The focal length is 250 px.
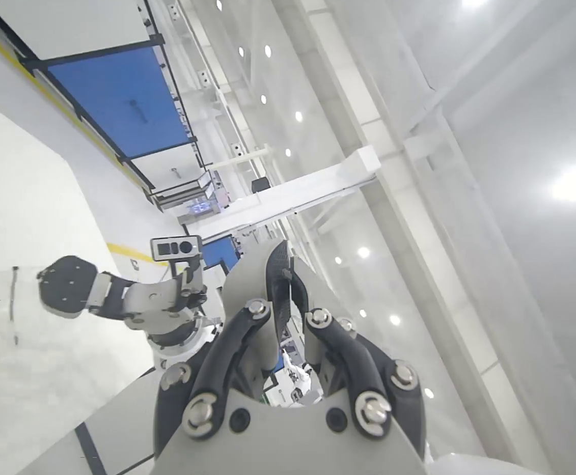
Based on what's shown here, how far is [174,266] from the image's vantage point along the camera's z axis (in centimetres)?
33.3

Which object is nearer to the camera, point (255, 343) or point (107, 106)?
point (255, 343)

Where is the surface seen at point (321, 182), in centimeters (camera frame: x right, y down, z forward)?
(45.3, -73.0, 320.0)

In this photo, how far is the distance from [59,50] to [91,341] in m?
2.301

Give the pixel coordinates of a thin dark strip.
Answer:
(12,298)

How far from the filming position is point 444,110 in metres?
2.283

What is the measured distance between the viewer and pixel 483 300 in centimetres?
250.8

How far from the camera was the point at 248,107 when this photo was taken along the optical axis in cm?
491.9

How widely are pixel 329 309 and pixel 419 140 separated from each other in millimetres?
3054

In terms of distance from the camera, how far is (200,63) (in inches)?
178.37

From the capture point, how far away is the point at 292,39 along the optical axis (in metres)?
3.508

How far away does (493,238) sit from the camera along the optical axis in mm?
2241

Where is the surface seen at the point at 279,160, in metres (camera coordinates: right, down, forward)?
(-0.162, -1.544, 4.817)

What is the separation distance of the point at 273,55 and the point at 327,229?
299.6cm

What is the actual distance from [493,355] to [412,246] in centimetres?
158.4

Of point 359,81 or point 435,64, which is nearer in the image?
point 435,64

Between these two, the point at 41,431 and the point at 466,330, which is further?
the point at 466,330

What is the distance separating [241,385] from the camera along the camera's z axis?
74 millimetres
